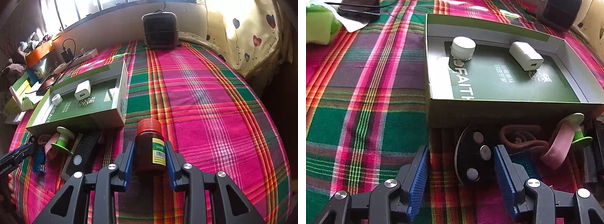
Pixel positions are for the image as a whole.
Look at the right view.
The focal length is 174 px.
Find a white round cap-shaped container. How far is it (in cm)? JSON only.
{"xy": [463, 47], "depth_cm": 18.6}
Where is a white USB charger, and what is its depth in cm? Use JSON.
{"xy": [525, 55], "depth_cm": 20.7}
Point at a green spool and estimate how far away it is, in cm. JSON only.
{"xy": [581, 137], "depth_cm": 13.8}
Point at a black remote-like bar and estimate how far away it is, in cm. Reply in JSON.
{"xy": [602, 147], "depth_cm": 14.0}
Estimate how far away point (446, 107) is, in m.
0.117
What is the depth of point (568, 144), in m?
0.131
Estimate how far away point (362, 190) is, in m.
0.096
